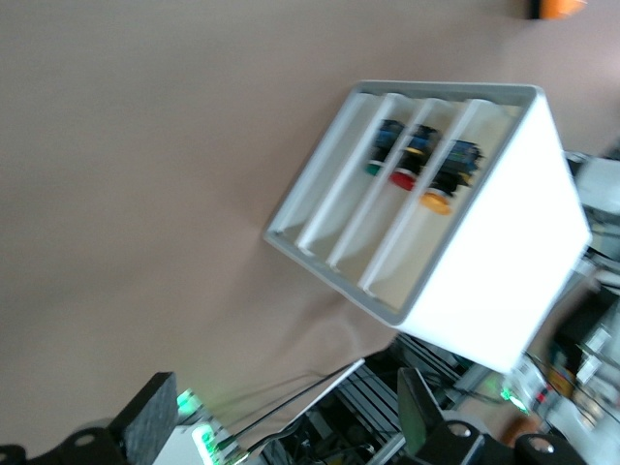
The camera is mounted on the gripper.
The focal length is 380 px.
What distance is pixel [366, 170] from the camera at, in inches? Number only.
20.8
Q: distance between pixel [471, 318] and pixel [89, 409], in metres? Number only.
0.537
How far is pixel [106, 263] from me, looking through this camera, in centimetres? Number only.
47.3
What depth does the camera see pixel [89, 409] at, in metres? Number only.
0.530
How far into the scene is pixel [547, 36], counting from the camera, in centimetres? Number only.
83.0
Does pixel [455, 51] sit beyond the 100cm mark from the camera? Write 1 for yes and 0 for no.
0
